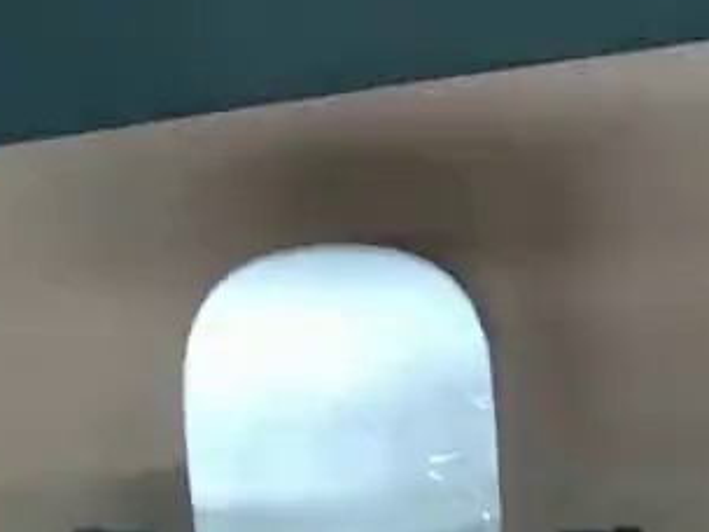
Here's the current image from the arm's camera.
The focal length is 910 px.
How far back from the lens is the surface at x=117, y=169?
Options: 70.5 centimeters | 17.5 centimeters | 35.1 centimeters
17.5 centimeters
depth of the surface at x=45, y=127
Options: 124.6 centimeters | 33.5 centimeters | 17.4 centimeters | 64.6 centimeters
17.4 centimeters
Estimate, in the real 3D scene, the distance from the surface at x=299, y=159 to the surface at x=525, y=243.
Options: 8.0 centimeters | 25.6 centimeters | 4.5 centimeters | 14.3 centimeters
4.5 centimeters
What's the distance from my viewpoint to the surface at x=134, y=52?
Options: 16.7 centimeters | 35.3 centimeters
16.7 centimeters
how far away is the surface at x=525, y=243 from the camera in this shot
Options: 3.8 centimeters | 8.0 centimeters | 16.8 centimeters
16.8 centimeters
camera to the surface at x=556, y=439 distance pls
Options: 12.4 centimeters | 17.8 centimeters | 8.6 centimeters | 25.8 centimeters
17.8 centimeters
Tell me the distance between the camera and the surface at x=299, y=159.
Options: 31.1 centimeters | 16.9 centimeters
16.9 centimeters
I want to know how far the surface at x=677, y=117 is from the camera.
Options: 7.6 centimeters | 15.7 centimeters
15.7 centimeters
